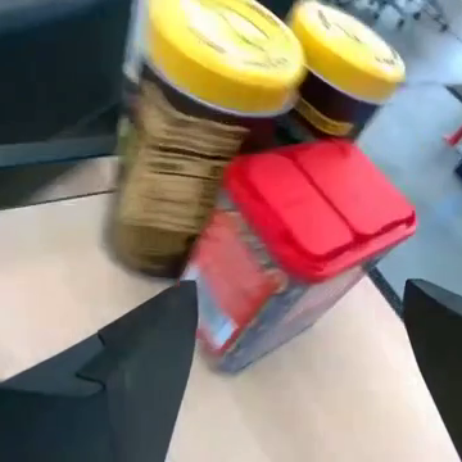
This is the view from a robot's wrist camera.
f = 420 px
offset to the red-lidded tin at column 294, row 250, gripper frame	1 millimetre left, 10 millimetres up and 12 millimetres forward
